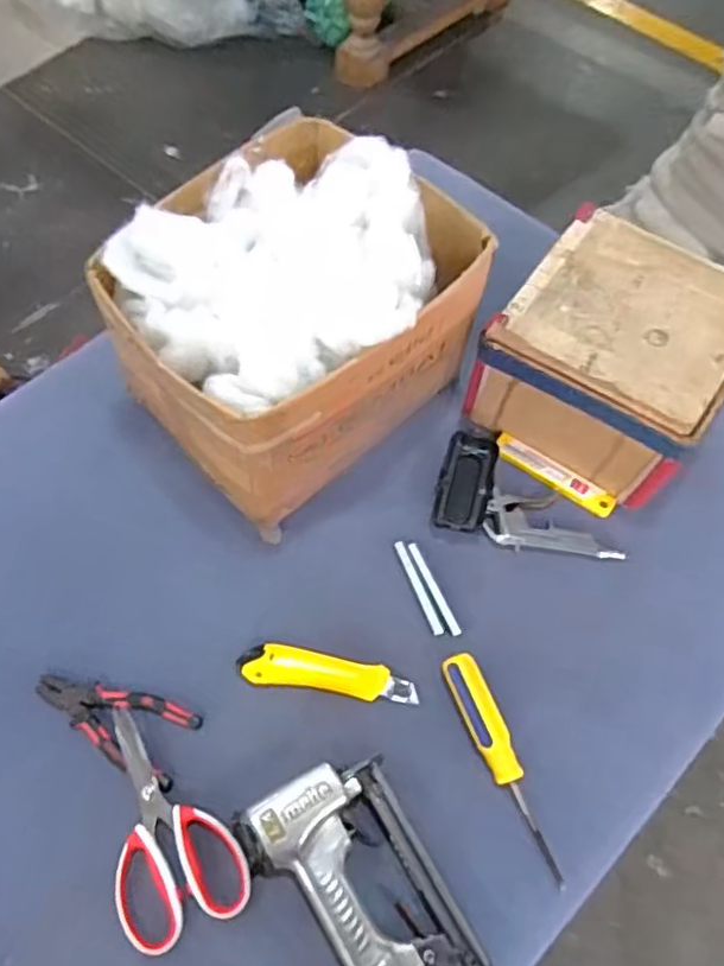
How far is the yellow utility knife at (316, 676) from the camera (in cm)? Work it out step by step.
Opposite edges: (237, 661), (415, 686)
Actual size across the view ≈ 16.5 cm
Size in pixels = √((415 − 237)² + (686 − 661)²) = 180 px
Focal length ≈ 690 px
Depth = focal length × actual size ÷ size in pixels = 690 × 16.5 ÷ 180 = 63.2 cm
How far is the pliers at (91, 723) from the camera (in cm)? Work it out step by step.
Opposite edges: (39, 677), (172, 788)
Actual size across the view ≈ 15.5 cm
Size in pixels = √((172 − 39)² + (788 − 677)²) = 173 px
Depth = focal length × actual size ÷ size in pixels = 690 × 15.5 ÷ 173 = 61.8 cm
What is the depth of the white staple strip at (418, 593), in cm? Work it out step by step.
Opposite edges: (397, 540), (440, 635)
Actual size across the view ≈ 10.2 cm
Size in pixels = √((440 − 397)² + (635 − 540)²) = 104 px
Depth = focal length × actual size ÷ size in pixels = 690 × 10.2 ÷ 104 = 67.7 cm
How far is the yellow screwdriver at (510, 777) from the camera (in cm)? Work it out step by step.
Opposite edges: (450, 656), (564, 882)
Actual size across the view ≈ 21.6 cm
Size in pixels = √((564 − 450)² + (882 − 656)²) = 253 px
Depth = focal length × actual size ÷ size in pixels = 690 × 21.6 ÷ 253 = 58.9 cm
